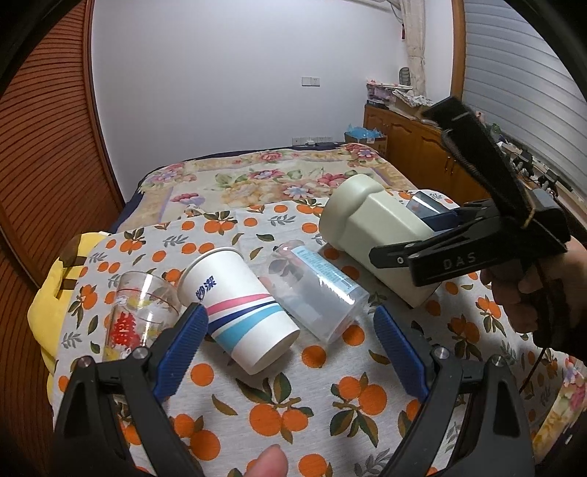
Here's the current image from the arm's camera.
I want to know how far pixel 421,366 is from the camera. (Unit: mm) Roughly 64 mm.
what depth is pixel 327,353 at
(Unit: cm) The depth is 17.5 cm.
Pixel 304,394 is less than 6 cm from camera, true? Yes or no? no
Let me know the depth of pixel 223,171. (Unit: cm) Pixel 223,171 sits about 106.7 cm away.
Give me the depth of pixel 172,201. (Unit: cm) Estimated at 80.7 cm.
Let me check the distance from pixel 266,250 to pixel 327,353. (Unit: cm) Around 14.1 cm.
